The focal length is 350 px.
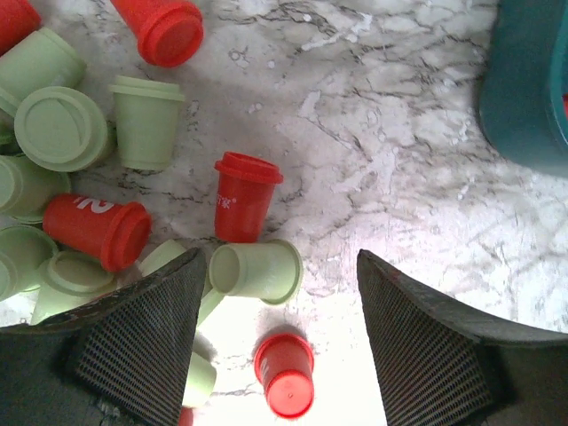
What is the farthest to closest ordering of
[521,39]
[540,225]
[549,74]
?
[540,225], [521,39], [549,74]

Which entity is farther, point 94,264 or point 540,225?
point 540,225

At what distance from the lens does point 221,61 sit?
19.4cm

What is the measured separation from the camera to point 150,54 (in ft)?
0.547

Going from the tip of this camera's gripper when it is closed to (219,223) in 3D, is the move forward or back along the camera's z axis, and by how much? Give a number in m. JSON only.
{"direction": "forward", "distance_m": 0.032}

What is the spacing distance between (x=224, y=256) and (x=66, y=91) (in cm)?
10.0

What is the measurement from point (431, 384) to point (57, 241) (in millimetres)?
190

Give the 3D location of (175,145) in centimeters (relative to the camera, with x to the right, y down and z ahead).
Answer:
(-6.1, -3.8, 19.4)

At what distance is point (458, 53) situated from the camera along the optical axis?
0.704 feet

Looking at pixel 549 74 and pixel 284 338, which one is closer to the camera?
pixel 549 74

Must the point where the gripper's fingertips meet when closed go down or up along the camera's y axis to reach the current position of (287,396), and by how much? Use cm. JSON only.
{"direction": "down", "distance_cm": 7.4}

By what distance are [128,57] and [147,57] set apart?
2.6cm

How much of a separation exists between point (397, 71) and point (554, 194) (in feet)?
0.457

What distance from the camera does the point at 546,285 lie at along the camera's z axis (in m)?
0.241

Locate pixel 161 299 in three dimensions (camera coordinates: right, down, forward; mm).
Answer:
(-35, 24, 98)

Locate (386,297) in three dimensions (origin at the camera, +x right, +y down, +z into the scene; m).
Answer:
(0.031, 0.026, 0.106)

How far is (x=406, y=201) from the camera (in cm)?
21.8

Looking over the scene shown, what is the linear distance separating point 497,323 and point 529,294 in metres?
0.209

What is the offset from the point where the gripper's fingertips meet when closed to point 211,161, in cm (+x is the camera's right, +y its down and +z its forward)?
(-3.5, -4.8, 4.8)

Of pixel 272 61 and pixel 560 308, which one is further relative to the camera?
pixel 560 308

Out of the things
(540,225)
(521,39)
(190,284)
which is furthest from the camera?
(540,225)

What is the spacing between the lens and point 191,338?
0.129m

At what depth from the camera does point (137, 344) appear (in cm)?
8.3

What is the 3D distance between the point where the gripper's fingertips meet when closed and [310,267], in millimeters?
68

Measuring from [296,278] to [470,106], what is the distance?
0.511ft

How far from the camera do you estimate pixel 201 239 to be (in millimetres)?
201

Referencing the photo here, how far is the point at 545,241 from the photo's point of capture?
0.237m
